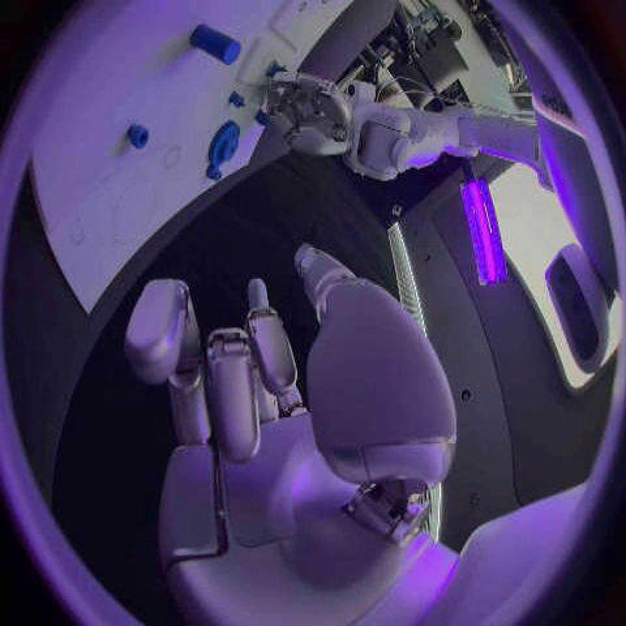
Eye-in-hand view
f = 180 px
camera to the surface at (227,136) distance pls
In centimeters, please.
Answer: I'd estimate 18.7 centimeters.
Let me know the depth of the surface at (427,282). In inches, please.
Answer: The camera is 68.2 inches from the surface at (427,282).
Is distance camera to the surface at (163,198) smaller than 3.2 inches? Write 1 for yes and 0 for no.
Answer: 0
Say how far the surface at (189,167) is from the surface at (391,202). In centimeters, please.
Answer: Around 305.4 centimeters.
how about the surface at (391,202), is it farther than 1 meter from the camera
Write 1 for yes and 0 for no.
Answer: 1
